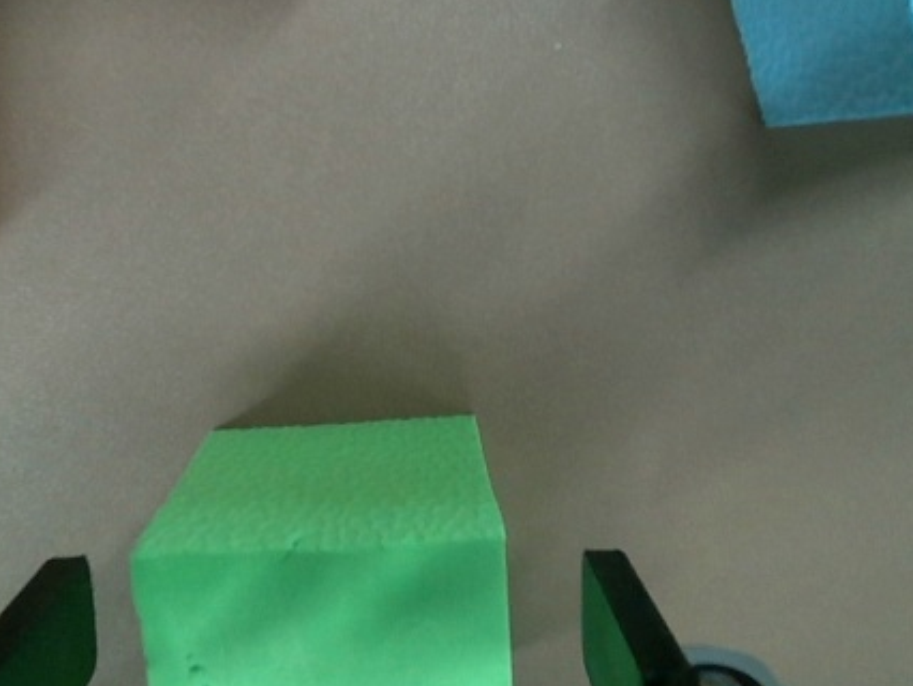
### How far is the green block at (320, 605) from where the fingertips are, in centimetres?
roughly 3.7 centimeters

